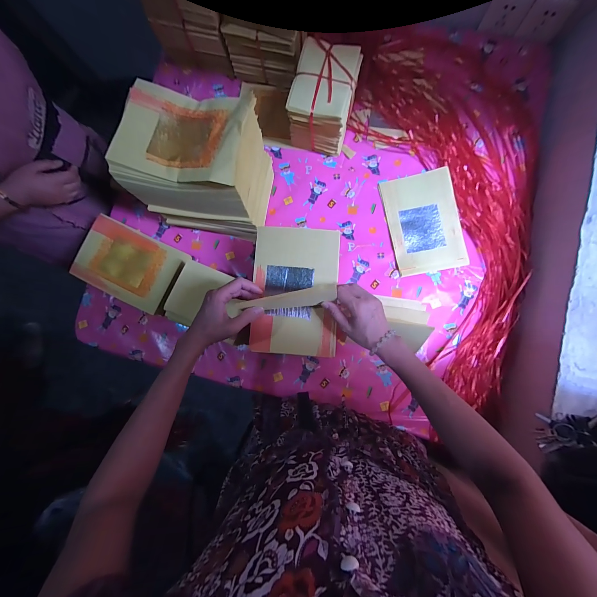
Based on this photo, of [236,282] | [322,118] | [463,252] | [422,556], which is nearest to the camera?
[422,556]

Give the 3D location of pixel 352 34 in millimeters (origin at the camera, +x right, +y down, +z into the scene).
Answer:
(134, -653, 667)

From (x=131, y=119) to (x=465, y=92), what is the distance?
73.5cm

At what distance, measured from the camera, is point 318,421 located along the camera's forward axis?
450 mm

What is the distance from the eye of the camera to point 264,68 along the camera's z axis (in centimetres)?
64.6

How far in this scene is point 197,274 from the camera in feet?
1.817

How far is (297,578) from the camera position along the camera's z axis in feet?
0.599

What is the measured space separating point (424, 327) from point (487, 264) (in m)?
0.236

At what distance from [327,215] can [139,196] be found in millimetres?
410

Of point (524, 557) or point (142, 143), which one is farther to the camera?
point (142, 143)

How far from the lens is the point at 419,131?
652 mm

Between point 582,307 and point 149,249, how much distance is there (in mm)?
860

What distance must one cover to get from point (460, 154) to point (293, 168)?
0.398 m

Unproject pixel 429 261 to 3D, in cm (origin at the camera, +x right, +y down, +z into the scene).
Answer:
(30.6, -8.5, 62.9)

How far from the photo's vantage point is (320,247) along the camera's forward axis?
19.96 inches

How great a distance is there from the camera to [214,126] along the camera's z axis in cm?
45.6

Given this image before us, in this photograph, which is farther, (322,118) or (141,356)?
(141,356)

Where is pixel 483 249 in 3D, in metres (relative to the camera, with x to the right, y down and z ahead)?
(0.426, -0.112, 0.620)

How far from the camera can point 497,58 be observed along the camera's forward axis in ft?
2.184

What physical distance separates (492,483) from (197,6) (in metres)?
0.951

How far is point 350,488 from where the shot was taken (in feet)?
0.871

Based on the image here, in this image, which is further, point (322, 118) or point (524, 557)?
point (322, 118)

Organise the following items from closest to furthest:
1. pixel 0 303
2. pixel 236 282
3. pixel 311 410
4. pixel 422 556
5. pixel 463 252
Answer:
pixel 422 556, pixel 236 282, pixel 311 410, pixel 463 252, pixel 0 303
